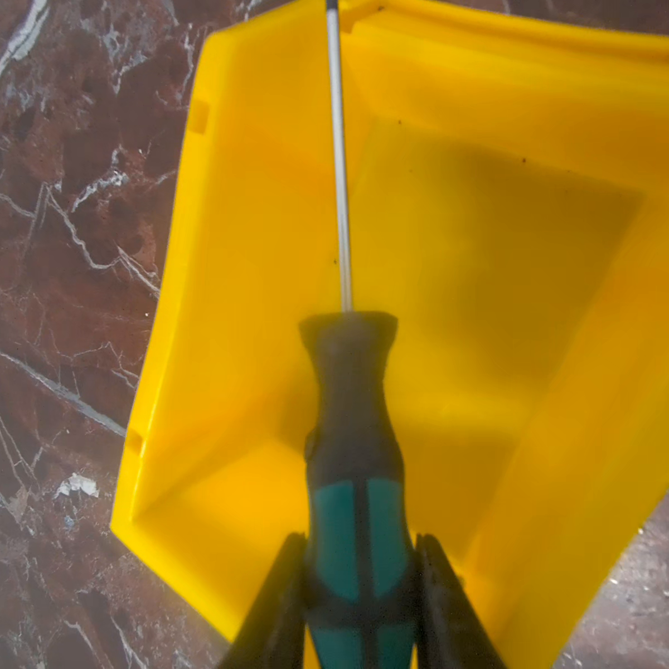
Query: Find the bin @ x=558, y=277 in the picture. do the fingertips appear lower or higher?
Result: lower
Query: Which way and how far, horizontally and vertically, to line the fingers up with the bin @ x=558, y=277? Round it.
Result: 7 cm to the right, 4 cm up
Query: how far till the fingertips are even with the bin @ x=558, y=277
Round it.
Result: 7 cm
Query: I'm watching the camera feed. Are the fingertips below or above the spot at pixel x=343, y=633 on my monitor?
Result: above
